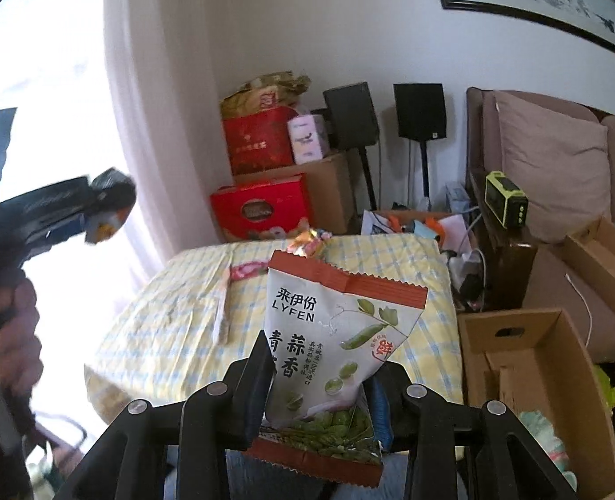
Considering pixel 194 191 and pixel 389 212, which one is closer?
pixel 194 191

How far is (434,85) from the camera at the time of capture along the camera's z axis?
768 millimetres

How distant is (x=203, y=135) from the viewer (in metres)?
0.795

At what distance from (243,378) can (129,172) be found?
2.172 feet

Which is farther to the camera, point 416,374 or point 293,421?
point 416,374

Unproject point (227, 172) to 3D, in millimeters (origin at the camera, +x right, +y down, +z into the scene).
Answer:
(-284, -276, 918)

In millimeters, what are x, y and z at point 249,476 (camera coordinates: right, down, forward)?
(-52, 192, 171)

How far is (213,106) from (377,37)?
71.3cm

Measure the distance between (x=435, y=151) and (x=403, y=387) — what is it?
120.3 cm

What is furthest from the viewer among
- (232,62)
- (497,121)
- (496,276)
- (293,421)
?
(232,62)

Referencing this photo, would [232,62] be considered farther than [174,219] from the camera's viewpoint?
Yes

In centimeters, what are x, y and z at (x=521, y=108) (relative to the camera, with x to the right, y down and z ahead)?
(71.6, -49.9, 62.5)

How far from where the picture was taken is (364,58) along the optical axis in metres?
0.917

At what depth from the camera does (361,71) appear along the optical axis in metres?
0.952

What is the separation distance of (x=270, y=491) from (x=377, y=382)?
186 mm

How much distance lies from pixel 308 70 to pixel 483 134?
761 mm

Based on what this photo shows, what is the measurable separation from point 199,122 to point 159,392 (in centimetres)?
78.3

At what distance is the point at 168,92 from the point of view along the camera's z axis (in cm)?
60.1

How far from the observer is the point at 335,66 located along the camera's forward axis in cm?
96.0

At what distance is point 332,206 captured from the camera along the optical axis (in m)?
0.905

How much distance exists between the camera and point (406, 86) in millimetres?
801

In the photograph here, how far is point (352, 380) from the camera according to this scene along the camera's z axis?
0.290 feet

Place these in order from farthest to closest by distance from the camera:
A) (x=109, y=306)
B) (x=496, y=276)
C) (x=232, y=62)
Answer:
1. (x=232, y=62)
2. (x=109, y=306)
3. (x=496, y=276)
